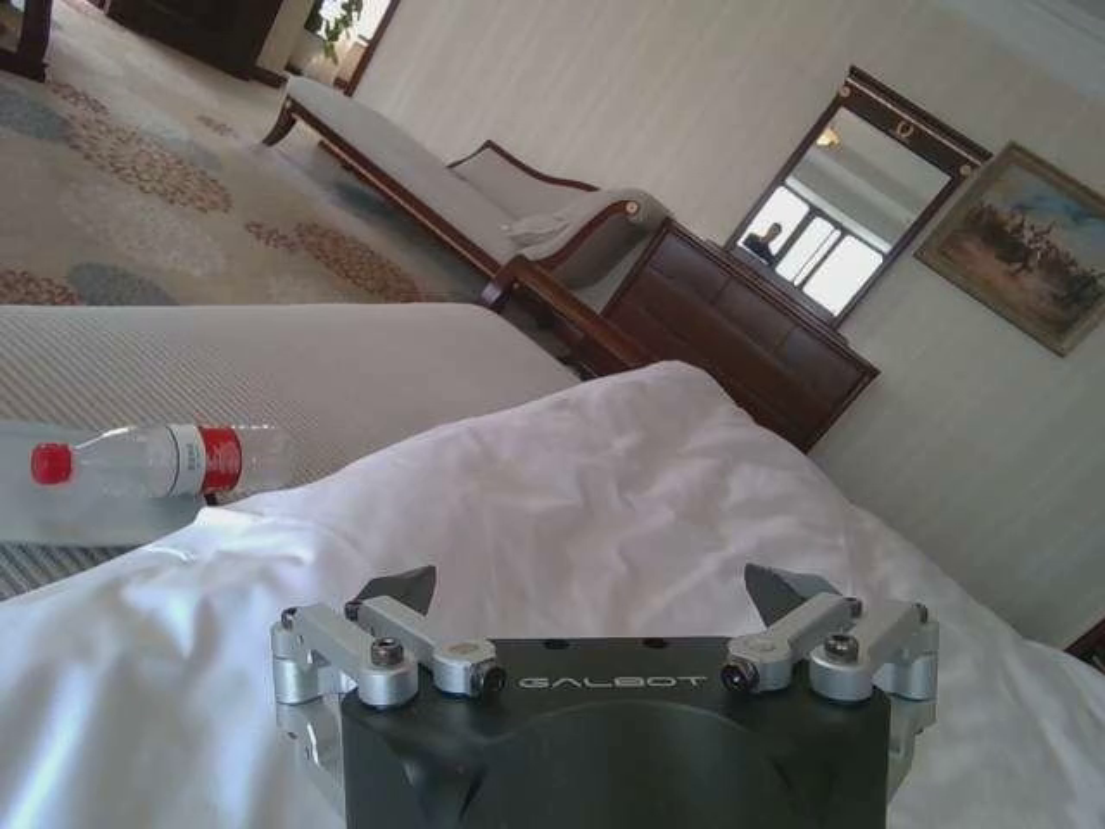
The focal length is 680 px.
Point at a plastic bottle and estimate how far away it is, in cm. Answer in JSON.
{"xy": [135, 461], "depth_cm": 55.6}
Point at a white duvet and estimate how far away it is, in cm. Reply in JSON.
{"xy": [599, 508], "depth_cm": 67.0}
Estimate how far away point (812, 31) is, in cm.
314.7
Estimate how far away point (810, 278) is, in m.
3.304
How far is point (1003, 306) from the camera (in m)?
3.069
